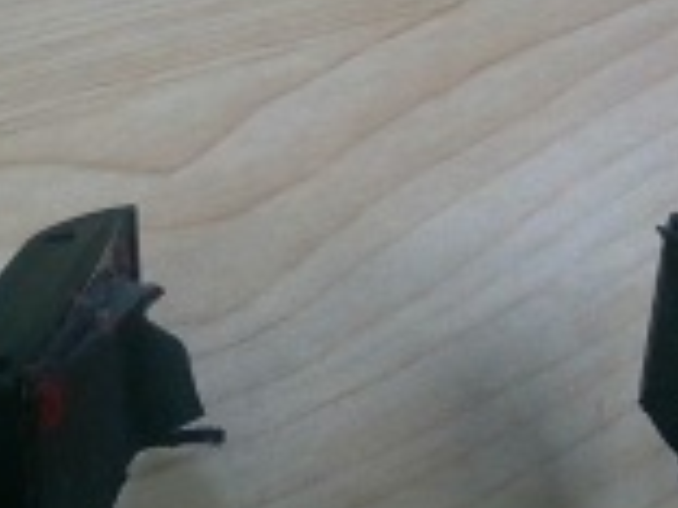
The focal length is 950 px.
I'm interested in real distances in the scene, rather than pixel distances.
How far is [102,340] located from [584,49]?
0.346ft

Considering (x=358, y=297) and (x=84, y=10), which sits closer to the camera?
(x=358, y=297)

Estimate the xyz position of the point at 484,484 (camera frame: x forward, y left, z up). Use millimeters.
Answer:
(115, -18, -28)

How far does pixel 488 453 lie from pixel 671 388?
0.031 meters

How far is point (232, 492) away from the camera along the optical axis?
0.367 ft

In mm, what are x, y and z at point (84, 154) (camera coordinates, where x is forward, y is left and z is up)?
(136, 37, 15)

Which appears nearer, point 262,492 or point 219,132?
point 262,492

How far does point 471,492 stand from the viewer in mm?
115

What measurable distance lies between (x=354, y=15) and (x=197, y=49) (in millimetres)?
27

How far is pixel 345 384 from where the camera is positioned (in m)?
0.121

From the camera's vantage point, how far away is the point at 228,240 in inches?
5.13

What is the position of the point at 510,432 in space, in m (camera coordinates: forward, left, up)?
(0.119, -0.021, -0.022)

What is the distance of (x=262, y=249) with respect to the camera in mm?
130

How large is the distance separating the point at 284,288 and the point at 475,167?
0.035m

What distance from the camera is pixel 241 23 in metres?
0.152

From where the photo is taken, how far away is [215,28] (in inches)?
5.95

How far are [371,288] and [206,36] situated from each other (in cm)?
5.2

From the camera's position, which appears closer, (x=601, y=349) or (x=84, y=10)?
(x=601, y=349)

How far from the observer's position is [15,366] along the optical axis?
67mm

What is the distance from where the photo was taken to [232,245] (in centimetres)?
13.0
